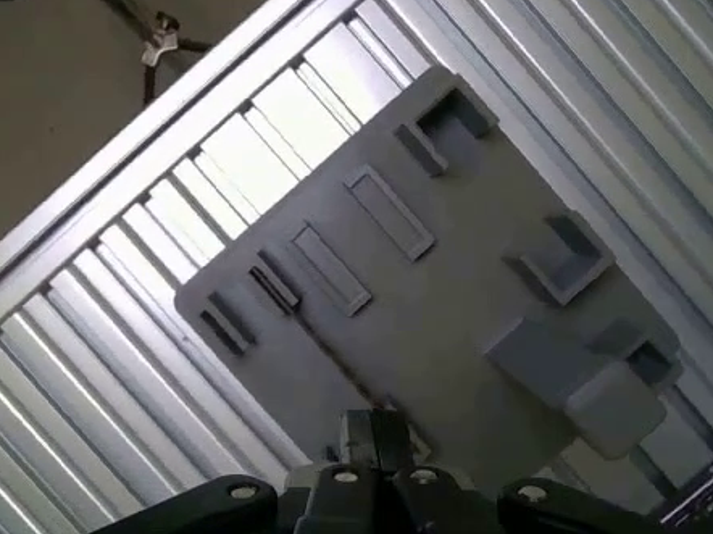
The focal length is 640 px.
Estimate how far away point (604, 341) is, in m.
0.35
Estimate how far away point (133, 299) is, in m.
0.37
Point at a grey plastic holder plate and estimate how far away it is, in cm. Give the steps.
Location: (425, 237)
Edge pixels: (306, 179), (550, 456)
Size in the image = √((550 − 306)² + (456 − 179)²) = 369 px
Real size ≈ 21.4 cm
Depth = focal length × real size ÷ size in the image = 640 × 21.4 ÷ 369 = 37.1 cm
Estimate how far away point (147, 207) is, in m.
0.37
